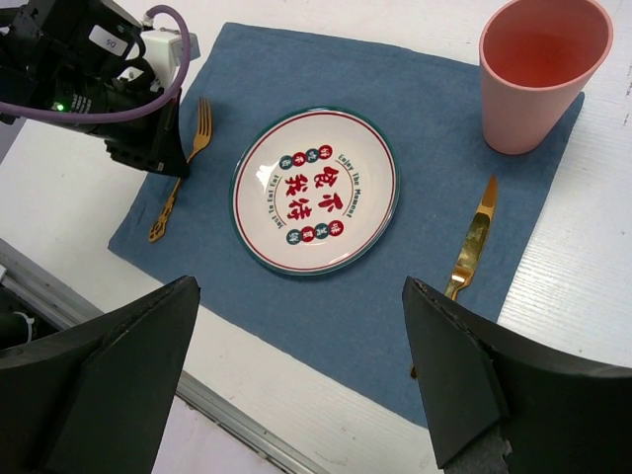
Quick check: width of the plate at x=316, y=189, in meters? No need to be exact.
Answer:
0.19m
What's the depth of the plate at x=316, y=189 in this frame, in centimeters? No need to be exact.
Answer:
45cm
